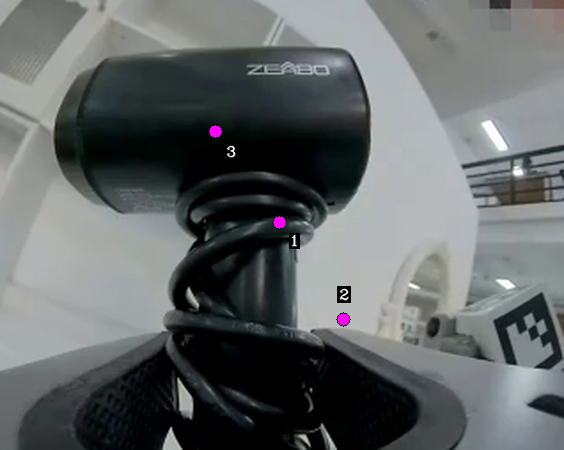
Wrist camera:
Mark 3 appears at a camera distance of 3.6 in.
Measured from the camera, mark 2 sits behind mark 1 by 40.9 in.
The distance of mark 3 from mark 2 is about 46.0 in.
